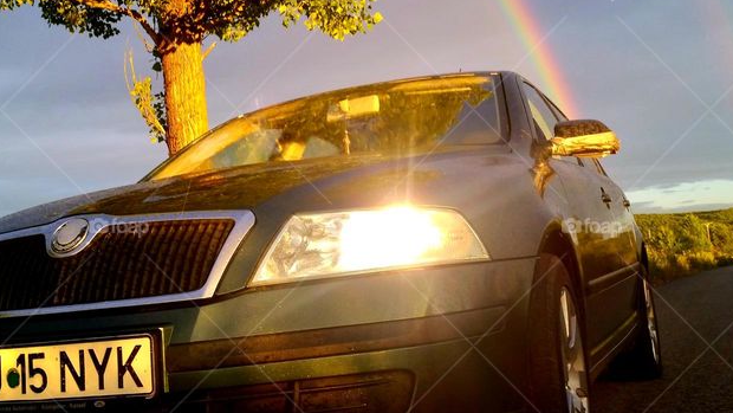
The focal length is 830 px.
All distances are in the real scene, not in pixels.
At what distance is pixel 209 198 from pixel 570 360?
1.33 metres

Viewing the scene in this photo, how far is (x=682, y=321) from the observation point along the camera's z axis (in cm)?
938

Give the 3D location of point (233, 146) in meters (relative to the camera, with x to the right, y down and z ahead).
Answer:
(-0.64, -0.29, 3.95)

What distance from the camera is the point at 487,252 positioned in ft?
7.41

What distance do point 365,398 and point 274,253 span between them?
0.42m

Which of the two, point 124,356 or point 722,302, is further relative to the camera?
point 722,302

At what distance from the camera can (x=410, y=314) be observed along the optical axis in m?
2.02

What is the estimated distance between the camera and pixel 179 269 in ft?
6.86

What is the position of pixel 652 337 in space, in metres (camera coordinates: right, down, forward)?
(1.76, 0.81, 5.23)

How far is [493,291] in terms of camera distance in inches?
86.4

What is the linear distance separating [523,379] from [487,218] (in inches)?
17.5

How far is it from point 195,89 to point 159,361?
7091 millimetres

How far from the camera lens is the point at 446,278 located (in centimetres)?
211

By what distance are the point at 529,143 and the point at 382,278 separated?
59.7 inches

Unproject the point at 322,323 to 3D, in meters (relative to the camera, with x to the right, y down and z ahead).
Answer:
(-0.11, 0.28, 1.98)

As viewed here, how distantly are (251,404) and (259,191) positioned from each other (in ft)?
2.07

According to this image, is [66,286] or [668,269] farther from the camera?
[668,269]

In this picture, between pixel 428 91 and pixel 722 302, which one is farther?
pixel 722 302

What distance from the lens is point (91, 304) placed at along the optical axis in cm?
209

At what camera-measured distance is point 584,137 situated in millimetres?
3407

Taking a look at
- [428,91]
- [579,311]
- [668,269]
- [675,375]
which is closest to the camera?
[579,311]

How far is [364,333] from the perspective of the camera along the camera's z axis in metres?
1.98

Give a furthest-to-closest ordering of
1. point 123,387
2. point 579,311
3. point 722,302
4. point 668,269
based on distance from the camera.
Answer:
point 668,269 → point 722,302 → point 579,311 → point 123,387
